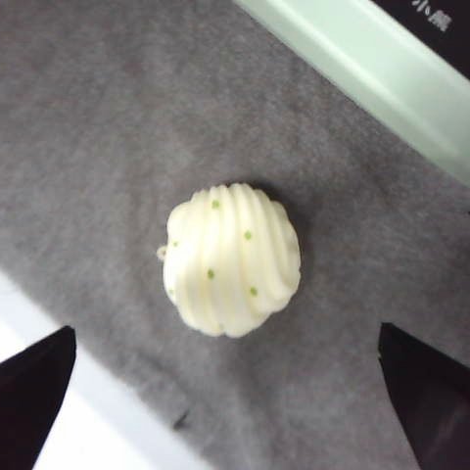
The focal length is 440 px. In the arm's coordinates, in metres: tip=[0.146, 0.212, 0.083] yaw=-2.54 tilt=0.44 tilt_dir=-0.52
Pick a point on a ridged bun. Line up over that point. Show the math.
Ridged bun: pixel (231, 258)
Going straight down, the gripper lands at: (249, 318)
Offset right in the picture ≈ -0.006 m
Offset up in the picture ≈ 0.022 m
Picture right, in the arm's axes = (cos(yaw), sin(yaw)) = (cos(-2.54), sin(-2.54)) = (-0.824, -0.566)
Picture up, in the arm's axes = (-sin(yaw), cos(yaw)) = (0.566, -0.824)
Move = offset right × picture right + offset up × picture up = -0.006 × (-0.824, -0.566) + 0.022 × (0.566, -0.824) = (0.017, -0.015) m
Goal = tip + move = (0.146, 0.212) + (0.017, -0.015) = (0.163, 0.197) m
Distance to move = √(0.017² + (-0.015)²) = 0.023 m
Lined up to begin with (within 0.02 m)? 0.023 ≥ 0.02, so no
